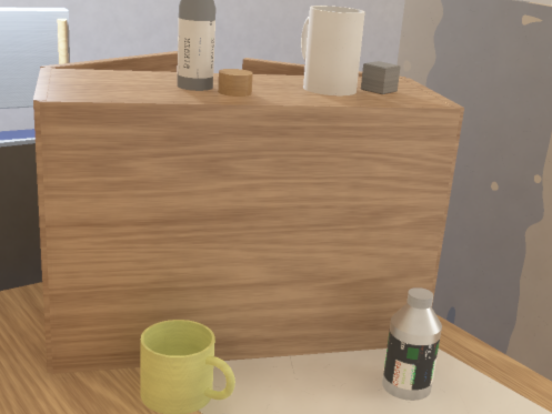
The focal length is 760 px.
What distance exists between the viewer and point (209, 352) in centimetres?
86.1

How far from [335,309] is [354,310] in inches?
1.05

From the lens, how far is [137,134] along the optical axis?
84.3 centimetres

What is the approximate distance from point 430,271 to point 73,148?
479mm

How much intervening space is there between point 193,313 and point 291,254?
0.14 m

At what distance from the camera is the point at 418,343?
35.02 inches

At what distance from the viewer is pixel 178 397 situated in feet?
2.81

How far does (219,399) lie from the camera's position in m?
0.86

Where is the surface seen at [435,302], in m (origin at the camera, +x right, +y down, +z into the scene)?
(0.311, 0.186, 1.463)

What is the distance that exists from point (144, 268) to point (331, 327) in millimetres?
261

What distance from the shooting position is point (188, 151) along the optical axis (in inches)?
33.98

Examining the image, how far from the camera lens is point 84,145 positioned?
32.84 inches

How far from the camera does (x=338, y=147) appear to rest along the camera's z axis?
0.90 metres

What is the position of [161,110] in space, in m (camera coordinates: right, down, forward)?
(-0.125, -0.106, 0.839)

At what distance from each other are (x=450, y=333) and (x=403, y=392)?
0.20 metres

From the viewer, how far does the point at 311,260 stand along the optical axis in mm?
951

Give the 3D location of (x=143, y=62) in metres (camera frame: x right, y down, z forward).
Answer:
(-0.188, -0.205, 1.091)
